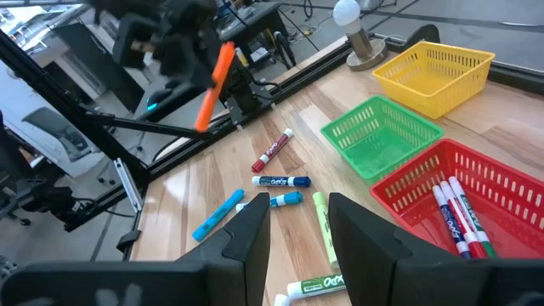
For a straight-on approach to the green label at (329, 283), what lateral and vertical repositioning does the gripper need first (inches)?
right by 2.1, then down by 7.3
After going 3.6 inches forward, am I still short of the red basket at (503, 191)?
yes
distance left right from fingers to the green basket at (380, 134) (inches)?
right by 6.7
Would the gripper still be short of the green basket at (380, 134) after advancing 6.1 inches in the direction it points?
yes
